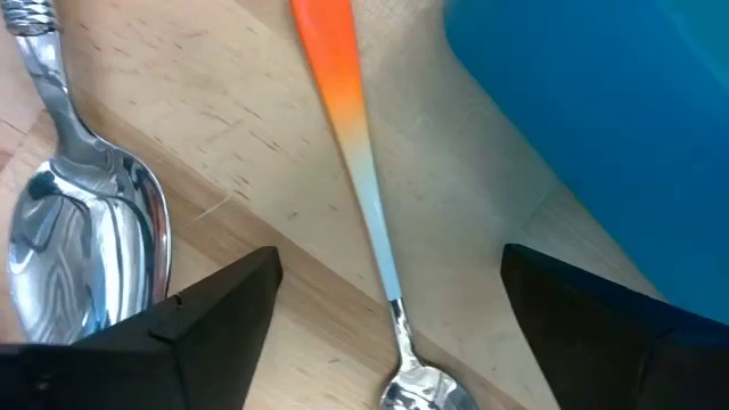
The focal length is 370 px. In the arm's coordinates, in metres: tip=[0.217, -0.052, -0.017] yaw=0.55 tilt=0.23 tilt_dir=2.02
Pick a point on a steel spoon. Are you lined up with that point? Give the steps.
Steel spoon: at (79, 228)
Spot straight below the gripper: (398, 266)
Offset right in the image ≈ -0.076 m
Offset up in the image ≈ 0.015 m
Image right, in the arm's axes = (cos(yaw), sin(yaw)) = (cos(0.55), sin(0.55)) = (0.853, 0.523)
Image up, in the arm's axes = (-sin(yaw), cos(yaw)) = (-0.523, 0.853)
Move = offset right × image right + offset up × image up = -0.076 × (0.853, 0.523) + 0.015 × (-0.523, 0.853) = (-0.073, -0.027) m
New position = tip + move = (0.217, -0.052) + (-0.073, -0.027) = (0.144, -0.079) m
Length of the move = √((-0.073)² + (-0.027)²) = 0.078 m
Lined up (within 0.02 m)? 0.078 ≥ 0.02, so no
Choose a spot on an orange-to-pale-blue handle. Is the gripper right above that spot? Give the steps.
Orange-to-pale-blue handle: at (346, 125)
Spot straight below the gripper: (398, 266)
Offset right in the image ≈ -0.014 m
Offset up in the image ≈ 0.040 m
Image right, in the arm's axes = (cos(yaw), sin(yaw)) = (cos(0.55), sin(0.55)) = (0.853, 0.523)
Image up, in the arm's axes = (-sin(yaw), cos(yaw)) = (-0.523, 0.853)
Move = offset right × image right + offset up × image up = -0.014 × (0.853, 0.523) + 0.040 × (-0.523, 0.853) = (-0.033, 0.027) m
New position = tip + move = (0.217, -0.052) + (-0.033, 0.027) = (0.184, -0.025) m
Length of the move = √((-0.033)² + 0.027²) = 0.043 m
Lined up (within 0.02 m)? 0.043 ≥ 0.02, so no
